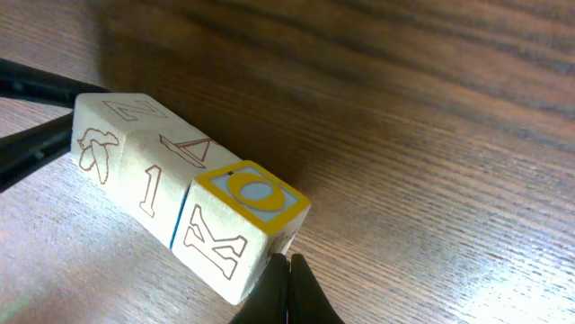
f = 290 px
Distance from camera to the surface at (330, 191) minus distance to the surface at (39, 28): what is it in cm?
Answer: -3.4 cm
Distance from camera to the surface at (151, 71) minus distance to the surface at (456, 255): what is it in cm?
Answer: 2.7 cm
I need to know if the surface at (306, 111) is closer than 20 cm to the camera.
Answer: yes
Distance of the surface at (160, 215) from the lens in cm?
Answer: 9.3 cm
